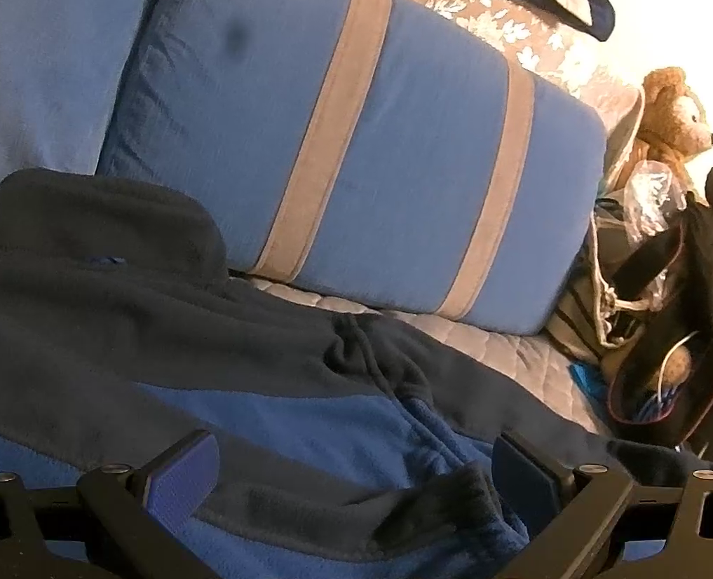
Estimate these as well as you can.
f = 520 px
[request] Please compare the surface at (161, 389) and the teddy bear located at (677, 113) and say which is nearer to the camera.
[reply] The surface at (161, 389).
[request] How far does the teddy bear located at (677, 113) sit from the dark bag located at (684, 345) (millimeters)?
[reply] About 509 mm, straight-line.
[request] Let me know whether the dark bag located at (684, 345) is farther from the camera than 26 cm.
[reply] Yes.
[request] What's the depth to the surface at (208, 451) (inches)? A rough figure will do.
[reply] Looks like 5 in.
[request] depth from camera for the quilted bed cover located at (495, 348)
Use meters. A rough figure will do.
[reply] Its depth is about 0.58 m.
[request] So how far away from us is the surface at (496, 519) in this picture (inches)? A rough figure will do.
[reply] Roughly 10 in from the viewpoint.
